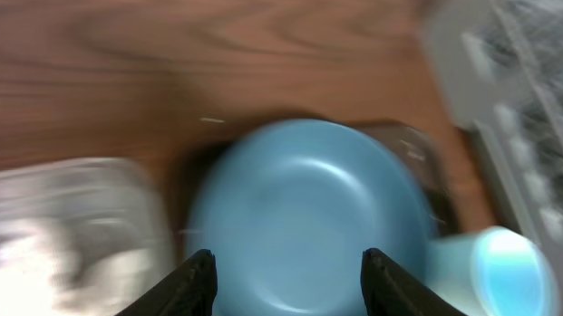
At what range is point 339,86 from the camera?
1.129 feet

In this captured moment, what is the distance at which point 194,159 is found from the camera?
267 millimetres

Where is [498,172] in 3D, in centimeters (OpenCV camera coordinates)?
(25.2, 1.7, 33.5)

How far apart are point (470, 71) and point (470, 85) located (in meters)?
0.016

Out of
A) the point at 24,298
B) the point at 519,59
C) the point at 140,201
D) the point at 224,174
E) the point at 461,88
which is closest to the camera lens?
the point at 24,298

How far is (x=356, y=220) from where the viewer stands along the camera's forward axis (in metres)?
0.295

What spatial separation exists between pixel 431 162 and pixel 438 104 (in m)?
0.093

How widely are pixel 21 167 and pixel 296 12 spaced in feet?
1.029

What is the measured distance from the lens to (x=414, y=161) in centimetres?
34.1

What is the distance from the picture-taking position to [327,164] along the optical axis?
0.957 ft

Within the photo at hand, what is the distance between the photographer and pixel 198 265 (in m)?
0.083

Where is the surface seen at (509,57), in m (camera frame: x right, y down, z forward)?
(0.248, -0.109, 0.314)

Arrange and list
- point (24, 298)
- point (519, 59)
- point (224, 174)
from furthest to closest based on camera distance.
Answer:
point (519, 59)
point (224, 174)
point (24, 298)

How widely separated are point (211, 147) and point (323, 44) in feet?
0.620

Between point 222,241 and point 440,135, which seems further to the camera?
point 440,135

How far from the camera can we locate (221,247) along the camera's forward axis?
9.74 inches

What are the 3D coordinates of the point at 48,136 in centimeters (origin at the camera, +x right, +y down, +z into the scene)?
(-18.7, -1.7, 23.7)

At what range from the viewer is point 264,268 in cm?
25.4

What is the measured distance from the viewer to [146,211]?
0.235m

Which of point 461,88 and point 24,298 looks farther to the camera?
point 461,88

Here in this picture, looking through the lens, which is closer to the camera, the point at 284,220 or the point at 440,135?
the point at 284,220

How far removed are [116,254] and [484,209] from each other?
1.304ft

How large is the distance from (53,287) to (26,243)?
0.035 metres
